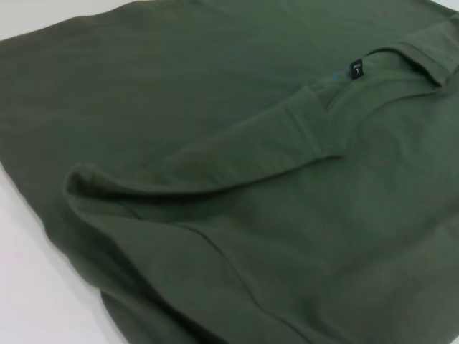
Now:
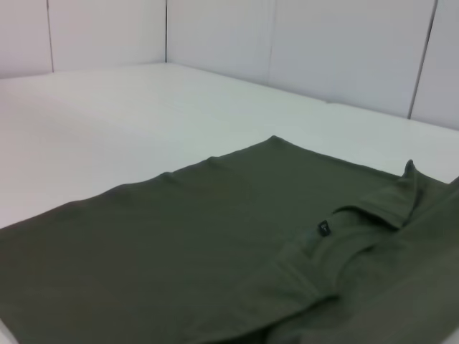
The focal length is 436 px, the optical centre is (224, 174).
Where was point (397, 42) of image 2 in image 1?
out of view
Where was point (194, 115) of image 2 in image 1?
out of view
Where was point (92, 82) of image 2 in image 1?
out of view
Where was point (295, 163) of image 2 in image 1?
out of view
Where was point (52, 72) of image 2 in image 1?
out of view
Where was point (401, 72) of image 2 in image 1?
out of view
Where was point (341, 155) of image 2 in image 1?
out of view
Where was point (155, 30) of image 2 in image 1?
out of view
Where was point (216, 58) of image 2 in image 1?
out of view
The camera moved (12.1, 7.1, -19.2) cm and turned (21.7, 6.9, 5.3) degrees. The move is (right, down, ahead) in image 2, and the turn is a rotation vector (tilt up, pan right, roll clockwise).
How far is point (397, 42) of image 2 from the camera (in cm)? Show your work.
In image 1: out of view, so can't triangulate
Depth: about 92.3 cm
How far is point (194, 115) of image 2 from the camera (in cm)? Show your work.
In image 1: out of view, so can't triangulate
Depth: about 86.4 cm
